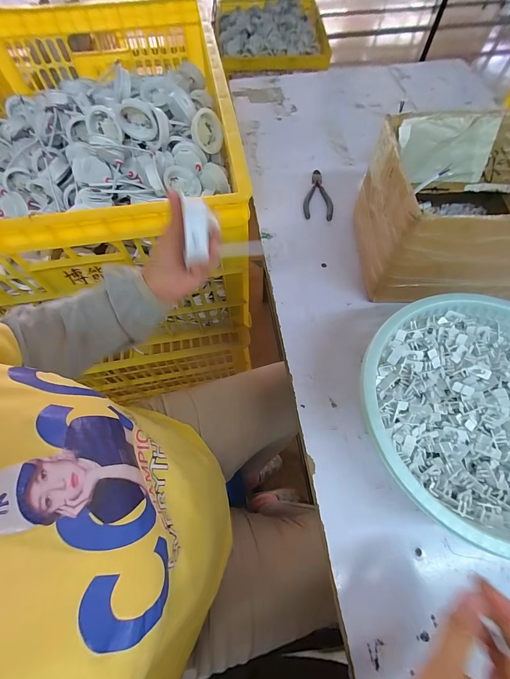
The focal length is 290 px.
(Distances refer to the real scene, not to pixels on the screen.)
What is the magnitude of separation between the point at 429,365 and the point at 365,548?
8.06 inches

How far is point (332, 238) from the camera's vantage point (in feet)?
1.65

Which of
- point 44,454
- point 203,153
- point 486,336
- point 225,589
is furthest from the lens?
point 203,153

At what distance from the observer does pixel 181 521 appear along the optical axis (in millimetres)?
298

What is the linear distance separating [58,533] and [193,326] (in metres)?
0.64

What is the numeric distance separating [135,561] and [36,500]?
75mm

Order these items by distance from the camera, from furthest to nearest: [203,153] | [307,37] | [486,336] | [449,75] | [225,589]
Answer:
1. [307,37]
2. [449,75]
3. [203,153]
4. [225,589]
5. [486,336]

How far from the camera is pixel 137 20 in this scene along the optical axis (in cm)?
84.6

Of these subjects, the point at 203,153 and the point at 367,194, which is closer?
the point at 367,194

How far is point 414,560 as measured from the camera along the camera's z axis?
0.952 feet

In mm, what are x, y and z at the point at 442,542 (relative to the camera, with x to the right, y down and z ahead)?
(197, 214, 296)

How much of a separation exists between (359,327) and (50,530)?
39.1cm

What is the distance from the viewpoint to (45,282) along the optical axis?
1.807 feet

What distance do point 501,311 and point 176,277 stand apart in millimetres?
377

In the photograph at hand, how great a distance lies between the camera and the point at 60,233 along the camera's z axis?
1.511 ft

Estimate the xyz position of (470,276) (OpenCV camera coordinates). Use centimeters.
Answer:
(27.6, -8.0, 36.9)

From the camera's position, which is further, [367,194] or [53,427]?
[367,194]

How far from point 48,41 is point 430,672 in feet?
4.72

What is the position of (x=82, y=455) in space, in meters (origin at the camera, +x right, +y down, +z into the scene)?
(-0.123, 0.083, 0.207)

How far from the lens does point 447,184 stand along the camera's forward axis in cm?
42.6

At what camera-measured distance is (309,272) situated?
46.3 cm

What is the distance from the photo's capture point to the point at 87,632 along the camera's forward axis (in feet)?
0.51

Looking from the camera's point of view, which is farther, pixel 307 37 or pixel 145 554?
pixel 307 37
